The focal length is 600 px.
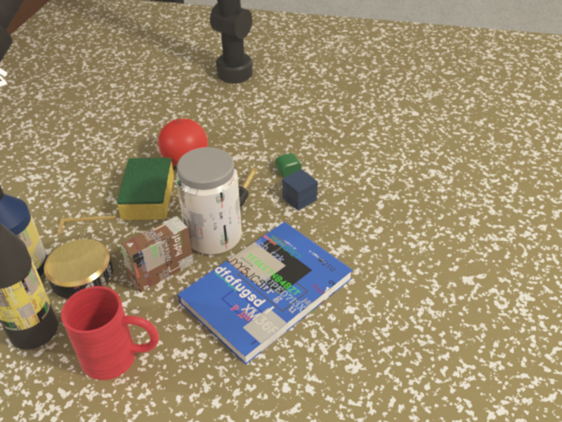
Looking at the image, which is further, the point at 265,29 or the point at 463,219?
the point at 265,29

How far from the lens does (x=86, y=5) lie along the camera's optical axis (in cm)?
146.1

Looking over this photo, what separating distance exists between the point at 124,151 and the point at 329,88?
0.413 meters

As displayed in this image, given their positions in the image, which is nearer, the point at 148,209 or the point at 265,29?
the point at 148,209

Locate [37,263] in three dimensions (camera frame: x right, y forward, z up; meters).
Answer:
(-0.329, 0.816, -0.071)

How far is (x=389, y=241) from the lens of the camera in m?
0.872

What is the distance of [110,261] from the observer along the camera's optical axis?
0.816 metres

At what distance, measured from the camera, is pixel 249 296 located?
777 millimetres

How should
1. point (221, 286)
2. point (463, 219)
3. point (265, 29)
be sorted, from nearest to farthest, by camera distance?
point (221, 286) → point (463, 219) → point (265, 29)

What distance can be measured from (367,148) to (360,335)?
1.271 feet

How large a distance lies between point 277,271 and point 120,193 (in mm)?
273

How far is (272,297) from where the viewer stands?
77.6 centimetres

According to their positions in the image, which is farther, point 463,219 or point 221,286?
point 463,219

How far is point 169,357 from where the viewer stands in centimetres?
73.2

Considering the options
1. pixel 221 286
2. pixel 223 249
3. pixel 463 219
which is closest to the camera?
pixel 221 286

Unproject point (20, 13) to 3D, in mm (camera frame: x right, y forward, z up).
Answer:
(-594, 1379, 450)

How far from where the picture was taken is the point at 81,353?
67.9 centimetres

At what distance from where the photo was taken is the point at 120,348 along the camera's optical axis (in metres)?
0.690

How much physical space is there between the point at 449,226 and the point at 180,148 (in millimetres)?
429

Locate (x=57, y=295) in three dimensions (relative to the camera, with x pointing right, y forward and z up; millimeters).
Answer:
(-294, 797, -111)

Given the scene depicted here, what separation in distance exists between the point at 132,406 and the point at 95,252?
0.223 metres

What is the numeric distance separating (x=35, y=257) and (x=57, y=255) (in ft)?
0.096

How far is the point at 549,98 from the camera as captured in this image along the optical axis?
3.756ft
